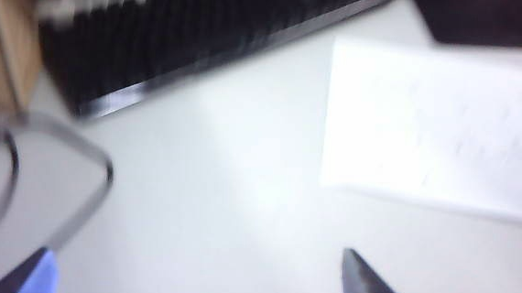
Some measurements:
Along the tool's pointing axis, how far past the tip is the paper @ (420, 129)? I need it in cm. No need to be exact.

26 centimeters

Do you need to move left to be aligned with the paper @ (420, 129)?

no

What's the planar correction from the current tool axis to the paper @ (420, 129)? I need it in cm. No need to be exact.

18 centimeters right, 14 centimeters down

